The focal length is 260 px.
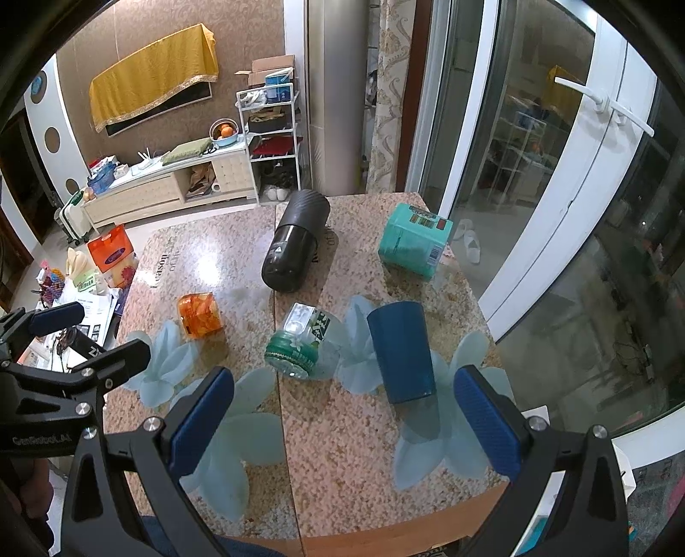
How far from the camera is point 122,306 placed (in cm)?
67.9

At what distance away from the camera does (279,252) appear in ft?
1.223

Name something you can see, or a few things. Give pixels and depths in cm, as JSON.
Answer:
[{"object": "orange jar", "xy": [199, 315], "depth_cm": 32.5}, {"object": "green lid", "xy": [299, 339], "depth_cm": 30.4}, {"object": "black cylinder", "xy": [295, 240], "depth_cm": 38.7}, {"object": "granite table", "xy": [342, 450], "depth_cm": 28.5}, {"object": "teal box", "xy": [415, 240], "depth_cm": 36.8}, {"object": "dark blue cup", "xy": [401, 352], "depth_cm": 30.4}]

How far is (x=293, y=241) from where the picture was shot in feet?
1.260

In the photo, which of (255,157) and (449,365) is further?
(255,157)

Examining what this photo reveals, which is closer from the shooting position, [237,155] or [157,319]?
[157,319]

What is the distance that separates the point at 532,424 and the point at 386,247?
346 millimetres

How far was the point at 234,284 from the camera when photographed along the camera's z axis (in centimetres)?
42.6

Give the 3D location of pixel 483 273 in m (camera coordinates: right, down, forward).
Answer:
(0.841, -0.114, 1.452)

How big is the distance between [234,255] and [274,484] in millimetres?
393

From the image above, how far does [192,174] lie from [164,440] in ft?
7.316

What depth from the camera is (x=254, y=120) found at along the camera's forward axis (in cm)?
126.8

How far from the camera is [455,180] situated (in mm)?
1010

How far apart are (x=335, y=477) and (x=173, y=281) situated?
17.16 inches

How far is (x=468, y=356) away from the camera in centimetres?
35.7

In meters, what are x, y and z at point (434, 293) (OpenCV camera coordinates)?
(0.148, 0.002, 0.422)

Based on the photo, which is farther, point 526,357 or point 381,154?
point 381,154

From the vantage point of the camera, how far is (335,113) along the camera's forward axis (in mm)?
1288
